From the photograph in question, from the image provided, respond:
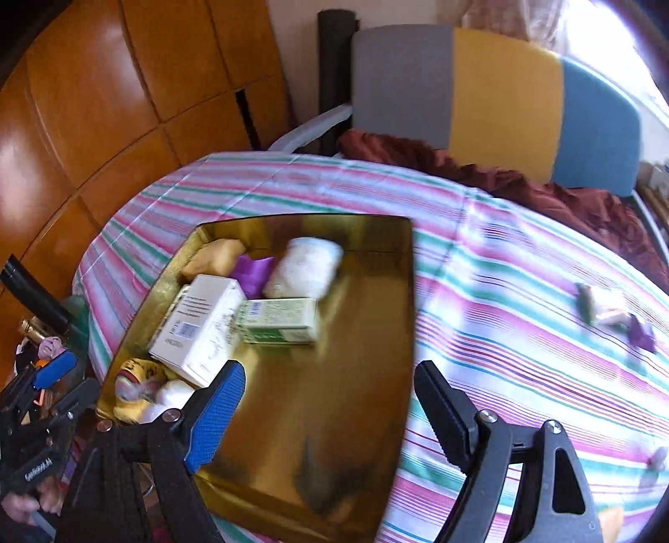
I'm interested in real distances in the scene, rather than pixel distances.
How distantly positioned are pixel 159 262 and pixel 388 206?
0.365 m

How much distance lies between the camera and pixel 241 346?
23.7 centimetres

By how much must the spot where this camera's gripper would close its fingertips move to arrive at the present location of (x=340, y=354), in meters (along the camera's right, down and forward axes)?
(0.008, 0.018, 0.088)

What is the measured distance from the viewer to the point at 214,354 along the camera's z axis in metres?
0.205

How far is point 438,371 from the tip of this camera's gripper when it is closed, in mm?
55

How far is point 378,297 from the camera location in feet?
0.806

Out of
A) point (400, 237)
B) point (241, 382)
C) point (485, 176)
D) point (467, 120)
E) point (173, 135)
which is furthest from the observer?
point (173, 135)

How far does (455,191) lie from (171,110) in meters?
0.946

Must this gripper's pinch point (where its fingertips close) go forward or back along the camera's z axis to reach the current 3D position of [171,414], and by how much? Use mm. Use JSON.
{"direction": "back", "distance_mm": 61}

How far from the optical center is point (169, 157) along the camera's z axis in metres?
0.707

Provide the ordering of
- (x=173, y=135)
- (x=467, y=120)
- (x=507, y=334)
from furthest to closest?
(x=173, y=135) → (x=467, y=120) → (x=507, y=334)

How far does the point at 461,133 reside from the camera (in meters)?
0.635

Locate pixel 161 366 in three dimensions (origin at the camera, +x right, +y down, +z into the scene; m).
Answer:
(-0.169, 0.075, 0.211)

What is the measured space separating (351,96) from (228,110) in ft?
1.675

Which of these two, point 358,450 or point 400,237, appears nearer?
point 358,450

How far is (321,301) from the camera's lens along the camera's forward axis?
254 mm

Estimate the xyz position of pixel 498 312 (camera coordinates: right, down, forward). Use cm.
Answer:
(16.5, 2.1, 21.2)

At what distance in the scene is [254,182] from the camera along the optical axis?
447 mm

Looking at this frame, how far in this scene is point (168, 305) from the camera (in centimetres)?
26.3

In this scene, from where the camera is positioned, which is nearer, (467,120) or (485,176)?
(485,176)

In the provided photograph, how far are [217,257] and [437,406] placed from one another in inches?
10.51

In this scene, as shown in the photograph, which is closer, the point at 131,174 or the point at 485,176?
the point at 485,176

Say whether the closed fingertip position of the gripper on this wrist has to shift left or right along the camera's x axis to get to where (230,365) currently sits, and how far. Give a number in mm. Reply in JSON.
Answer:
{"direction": "left", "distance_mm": 45}

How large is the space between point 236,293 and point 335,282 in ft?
0.326

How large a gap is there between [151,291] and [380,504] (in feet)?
0.985

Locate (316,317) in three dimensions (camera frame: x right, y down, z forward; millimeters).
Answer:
(-11, 23, 225)

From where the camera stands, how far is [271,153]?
1.731ft
